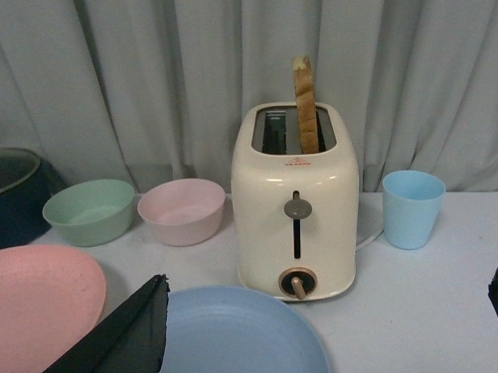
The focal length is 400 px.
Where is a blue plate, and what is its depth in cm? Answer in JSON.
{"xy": [245, 359], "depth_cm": 36.6}
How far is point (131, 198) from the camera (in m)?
0.539
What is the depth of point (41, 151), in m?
0.577
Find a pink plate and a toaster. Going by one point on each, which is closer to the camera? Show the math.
Pink plate: at (35, 297), depth ≈ 43.3 cm
Toaster: at (295, 198), depth ≈ 34.4 cm
Comparison: 34.4 < 43.3
Closer to the camera: toaster
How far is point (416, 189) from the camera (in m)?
0.520
